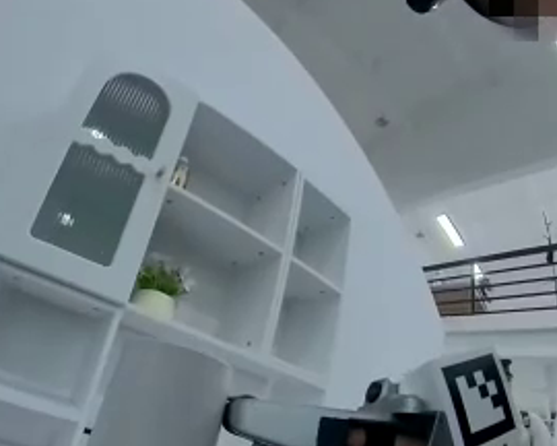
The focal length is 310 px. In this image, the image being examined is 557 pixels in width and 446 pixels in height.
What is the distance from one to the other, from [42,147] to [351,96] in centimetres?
528.0

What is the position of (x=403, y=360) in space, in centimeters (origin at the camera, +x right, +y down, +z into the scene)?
(78.0, 74.3, 182.6)

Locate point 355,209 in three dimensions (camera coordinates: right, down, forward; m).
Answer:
(0.407, -0.076, 1.806)

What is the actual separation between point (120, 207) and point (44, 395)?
1.667 ft

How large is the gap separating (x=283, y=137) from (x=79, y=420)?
1.412 m

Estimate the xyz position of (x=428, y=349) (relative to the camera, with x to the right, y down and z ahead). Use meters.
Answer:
(1.069, 0.778, 2.125)

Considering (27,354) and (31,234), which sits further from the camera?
(27,354)

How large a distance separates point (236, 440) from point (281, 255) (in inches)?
25.17

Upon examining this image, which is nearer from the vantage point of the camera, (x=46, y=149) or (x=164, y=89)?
(x=46, y=149)

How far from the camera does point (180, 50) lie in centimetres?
130.6

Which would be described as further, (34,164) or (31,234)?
(34,164)

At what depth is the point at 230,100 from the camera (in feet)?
4.537

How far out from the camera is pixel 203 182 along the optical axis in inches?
43.19

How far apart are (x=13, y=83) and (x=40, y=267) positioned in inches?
28.74

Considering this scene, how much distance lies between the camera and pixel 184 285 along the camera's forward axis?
2.569ft

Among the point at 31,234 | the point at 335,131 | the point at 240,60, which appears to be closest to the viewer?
the point at 31,234

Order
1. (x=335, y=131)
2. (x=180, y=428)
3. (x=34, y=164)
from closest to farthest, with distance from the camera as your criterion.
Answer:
(x=180, y=428) → (x=34, y=164) → (x=335, y=131)

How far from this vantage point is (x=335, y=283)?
1123mm

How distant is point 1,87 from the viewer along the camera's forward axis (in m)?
0.733

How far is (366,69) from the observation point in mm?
4940

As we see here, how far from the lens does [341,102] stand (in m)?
5.300

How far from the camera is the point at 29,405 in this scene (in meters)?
0.365

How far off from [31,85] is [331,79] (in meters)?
4.833
